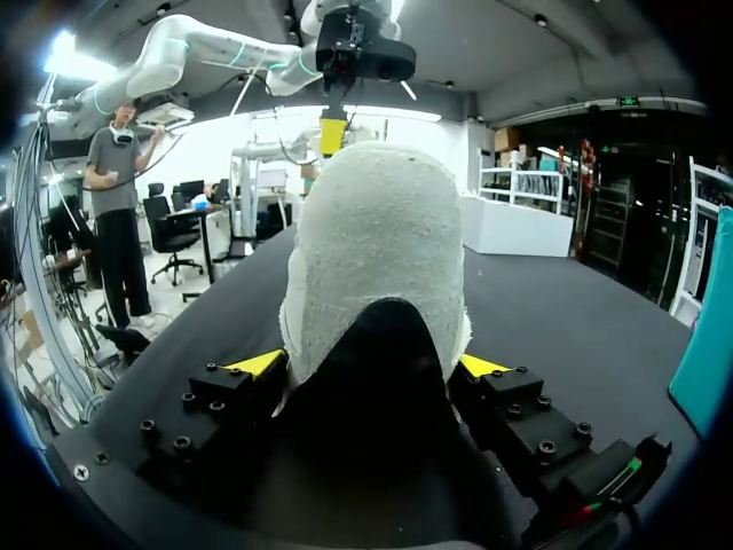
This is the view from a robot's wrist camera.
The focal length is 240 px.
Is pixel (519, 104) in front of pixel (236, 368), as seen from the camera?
nope
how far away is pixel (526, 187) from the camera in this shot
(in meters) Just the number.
3.11
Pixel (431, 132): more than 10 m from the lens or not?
nope
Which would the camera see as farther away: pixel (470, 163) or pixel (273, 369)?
pixel (470, 163)
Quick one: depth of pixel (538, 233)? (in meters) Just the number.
0.42
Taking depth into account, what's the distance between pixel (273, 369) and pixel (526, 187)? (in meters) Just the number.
4.19
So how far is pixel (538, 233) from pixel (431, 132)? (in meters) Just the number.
4.89
